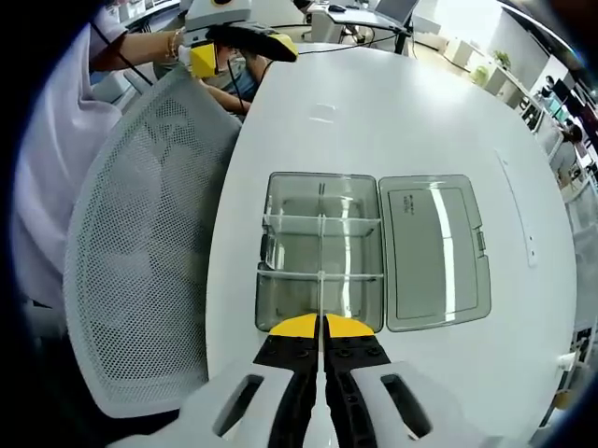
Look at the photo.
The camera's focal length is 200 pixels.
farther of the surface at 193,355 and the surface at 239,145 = surface at 239,145
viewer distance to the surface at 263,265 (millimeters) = 177
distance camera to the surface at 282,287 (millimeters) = 211
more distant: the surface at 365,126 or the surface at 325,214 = surface at 365,126
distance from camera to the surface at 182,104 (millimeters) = 191
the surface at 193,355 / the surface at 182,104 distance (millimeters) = 343
